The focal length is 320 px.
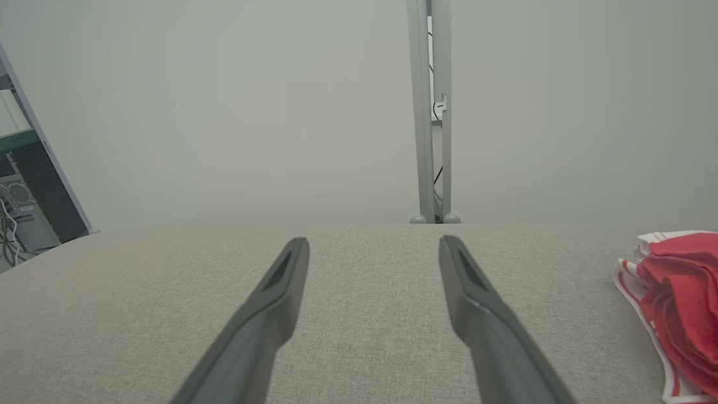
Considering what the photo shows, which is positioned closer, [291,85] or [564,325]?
[564,325]

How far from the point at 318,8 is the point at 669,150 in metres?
0.715

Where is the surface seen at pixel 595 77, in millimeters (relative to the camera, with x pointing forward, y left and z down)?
(563, -423, -223)

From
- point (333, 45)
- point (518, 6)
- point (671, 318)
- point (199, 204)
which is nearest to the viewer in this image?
point (671, 318)

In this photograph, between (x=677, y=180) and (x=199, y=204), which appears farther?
(x=199, y=204)

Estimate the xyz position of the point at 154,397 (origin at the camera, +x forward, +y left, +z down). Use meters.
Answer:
(0.227, 0.149, 0.142)

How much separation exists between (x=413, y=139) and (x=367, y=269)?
0.410m

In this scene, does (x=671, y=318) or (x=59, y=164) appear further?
(x=59, y=164)

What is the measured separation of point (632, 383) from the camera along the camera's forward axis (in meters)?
0.190

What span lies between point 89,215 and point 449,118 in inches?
40.67

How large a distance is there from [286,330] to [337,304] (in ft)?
0.726

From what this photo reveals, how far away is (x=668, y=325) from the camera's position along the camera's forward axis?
0.203 meters

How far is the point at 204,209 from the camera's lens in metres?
0.854

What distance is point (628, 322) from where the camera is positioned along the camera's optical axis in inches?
9.26

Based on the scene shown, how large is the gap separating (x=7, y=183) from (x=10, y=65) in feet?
2.172

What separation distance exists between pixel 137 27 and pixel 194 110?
7.55 inches

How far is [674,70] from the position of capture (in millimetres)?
528

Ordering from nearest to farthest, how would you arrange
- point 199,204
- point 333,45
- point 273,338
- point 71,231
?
1. point 273,338
2. point 333,45
3. point 199,204
4. point 71,231

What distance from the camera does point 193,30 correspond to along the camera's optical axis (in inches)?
26.52

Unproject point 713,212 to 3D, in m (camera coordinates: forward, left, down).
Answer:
(0.598, -0.715, 0.020)

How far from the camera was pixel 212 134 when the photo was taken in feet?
2.501

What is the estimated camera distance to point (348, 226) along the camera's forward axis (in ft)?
1.541

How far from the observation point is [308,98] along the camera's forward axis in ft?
2.258
